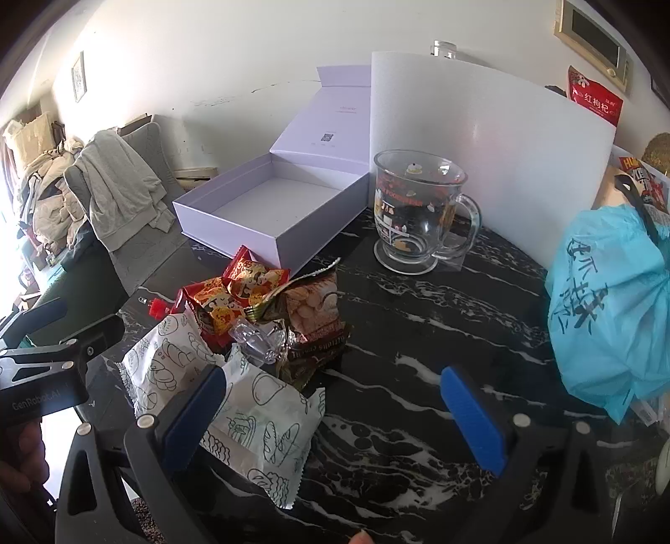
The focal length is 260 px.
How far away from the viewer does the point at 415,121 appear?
28.4 cm

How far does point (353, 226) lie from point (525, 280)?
0.251 m

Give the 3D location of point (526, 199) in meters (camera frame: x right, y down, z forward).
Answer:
(0.271, -0.127, 0.270)

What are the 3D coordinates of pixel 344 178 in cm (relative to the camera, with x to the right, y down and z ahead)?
(2.0, -18.3, 39.8)

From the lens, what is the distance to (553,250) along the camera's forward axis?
264 mm

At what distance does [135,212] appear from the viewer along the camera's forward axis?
664 millimetres

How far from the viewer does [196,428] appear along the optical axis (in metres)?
0.071

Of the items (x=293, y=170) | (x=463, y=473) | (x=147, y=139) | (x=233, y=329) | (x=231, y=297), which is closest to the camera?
(x=463, y=473)

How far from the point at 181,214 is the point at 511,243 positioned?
0.502 meters

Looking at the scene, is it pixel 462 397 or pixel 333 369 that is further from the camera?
pixel 333 369

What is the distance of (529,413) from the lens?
0.522 feet

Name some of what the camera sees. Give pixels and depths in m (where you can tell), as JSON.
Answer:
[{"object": "printed glass mug", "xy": [419, 209]}, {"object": "white board", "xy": [482, 147], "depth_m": 0.274}, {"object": "blue plastic bag", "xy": [607, 310]}]

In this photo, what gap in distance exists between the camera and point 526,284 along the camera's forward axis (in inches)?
10.47

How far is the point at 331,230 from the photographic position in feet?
1.039

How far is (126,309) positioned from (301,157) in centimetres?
37.2

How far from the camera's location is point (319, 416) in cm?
15.2

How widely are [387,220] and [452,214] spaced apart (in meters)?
0.066

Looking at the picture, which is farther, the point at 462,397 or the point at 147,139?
the point at 147,139
